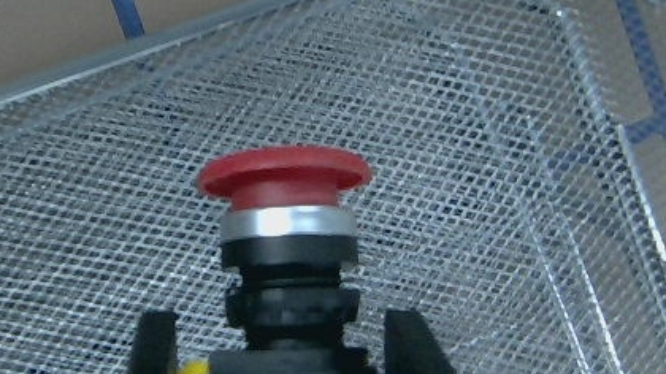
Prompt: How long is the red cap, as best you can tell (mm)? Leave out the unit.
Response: 37

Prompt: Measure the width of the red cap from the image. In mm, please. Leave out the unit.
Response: 12

